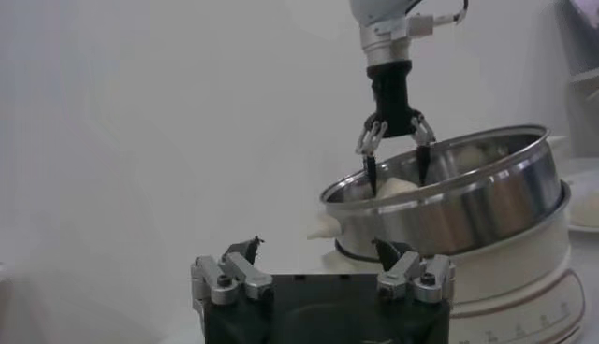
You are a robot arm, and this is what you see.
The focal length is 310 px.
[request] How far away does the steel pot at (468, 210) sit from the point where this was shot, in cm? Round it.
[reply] 29 centimeters
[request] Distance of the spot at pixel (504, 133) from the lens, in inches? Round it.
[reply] 17 inches
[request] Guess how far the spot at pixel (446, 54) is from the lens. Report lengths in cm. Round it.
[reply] 82 centimeters
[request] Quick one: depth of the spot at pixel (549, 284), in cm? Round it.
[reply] 29 centimeters
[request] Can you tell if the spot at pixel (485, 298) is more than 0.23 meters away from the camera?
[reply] yes
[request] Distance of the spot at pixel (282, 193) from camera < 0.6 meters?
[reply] no
